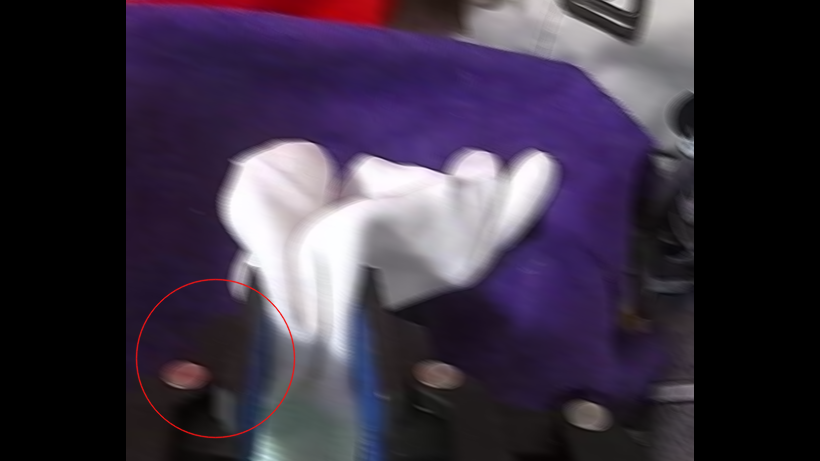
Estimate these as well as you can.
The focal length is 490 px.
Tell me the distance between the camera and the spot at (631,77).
About 17.0 cm.

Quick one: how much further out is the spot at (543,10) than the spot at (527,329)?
About 3.0 cm.

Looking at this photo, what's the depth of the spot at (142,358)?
About 14.8 cm.

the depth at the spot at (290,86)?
About 19.1 cm.

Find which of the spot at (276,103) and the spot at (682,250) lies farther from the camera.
The spot at (276,103).

